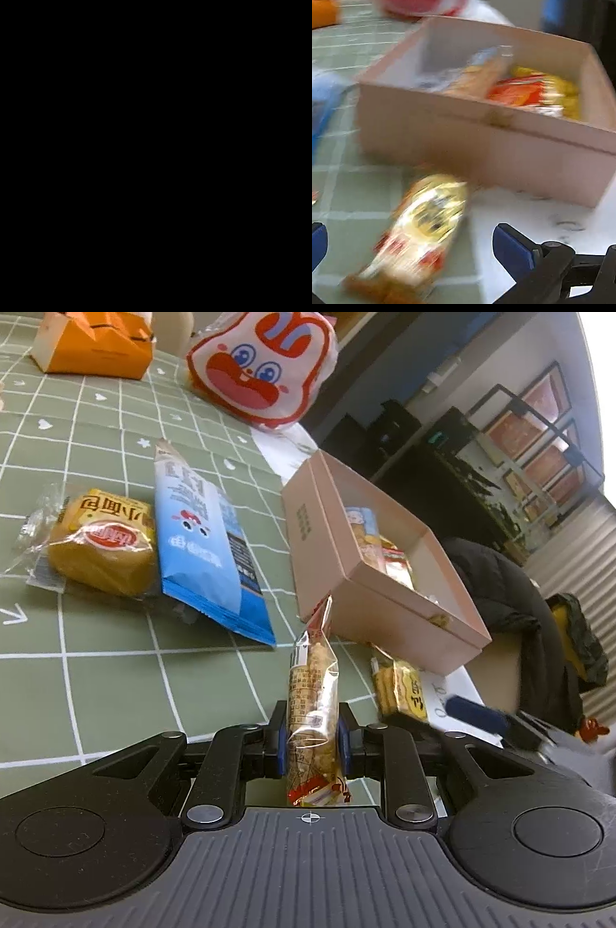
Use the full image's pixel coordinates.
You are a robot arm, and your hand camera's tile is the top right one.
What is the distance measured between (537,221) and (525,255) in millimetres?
118

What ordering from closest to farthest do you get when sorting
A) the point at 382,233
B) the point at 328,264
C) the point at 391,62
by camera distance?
1. the point at 328,264
2. the point at 382,233
3. the point at 391,62

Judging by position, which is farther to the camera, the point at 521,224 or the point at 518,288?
the point at 521,224

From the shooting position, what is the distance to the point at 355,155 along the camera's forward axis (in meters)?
0.239

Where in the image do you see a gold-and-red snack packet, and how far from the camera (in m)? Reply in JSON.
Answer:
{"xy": [425, 230], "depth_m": 0.156}

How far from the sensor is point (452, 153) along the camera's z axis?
222mm

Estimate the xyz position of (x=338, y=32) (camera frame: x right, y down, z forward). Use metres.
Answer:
(-0.216, -0.217, 0.485)

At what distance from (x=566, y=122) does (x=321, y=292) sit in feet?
0.593

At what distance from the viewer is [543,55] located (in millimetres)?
339

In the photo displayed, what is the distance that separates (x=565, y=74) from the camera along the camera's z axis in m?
0.347

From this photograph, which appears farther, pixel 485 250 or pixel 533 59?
pixel 533 59

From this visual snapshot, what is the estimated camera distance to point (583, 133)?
191mm

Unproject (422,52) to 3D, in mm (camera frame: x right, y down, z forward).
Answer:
(-45, -116, 339)

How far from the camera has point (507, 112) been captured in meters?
0.196

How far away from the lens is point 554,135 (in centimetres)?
19.7

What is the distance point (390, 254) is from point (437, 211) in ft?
0.124

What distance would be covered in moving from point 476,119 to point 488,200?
0.195ft

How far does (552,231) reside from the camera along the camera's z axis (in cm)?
20.4

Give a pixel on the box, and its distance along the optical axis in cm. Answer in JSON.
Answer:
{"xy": [487, 140], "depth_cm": 21.0}
